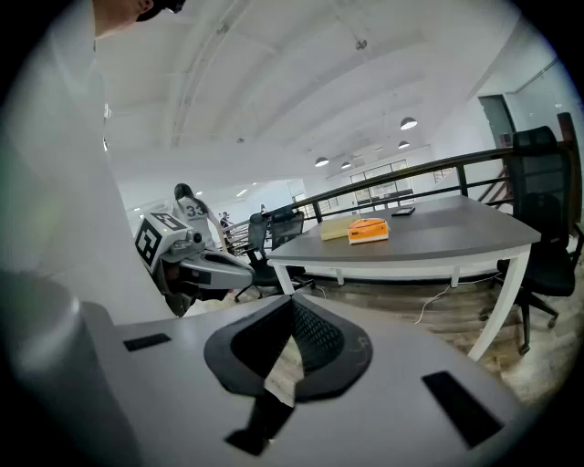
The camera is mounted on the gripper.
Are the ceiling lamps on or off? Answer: On
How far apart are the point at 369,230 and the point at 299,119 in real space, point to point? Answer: 4.59 m
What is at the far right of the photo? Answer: A black office chair
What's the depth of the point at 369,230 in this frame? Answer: 0.50 m
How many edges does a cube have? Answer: 12
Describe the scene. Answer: A fisheye view shows a bright, white-walled office with a high ceiling and hanging lamps. A grey table with white legs holds an orange and a yellowish item, with black mesh chairs nearby and a dark railing behind. To the left is a device with black-and-white square markers, and a person is partly visible at the top left.
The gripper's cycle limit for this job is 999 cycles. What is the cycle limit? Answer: 999 cycles
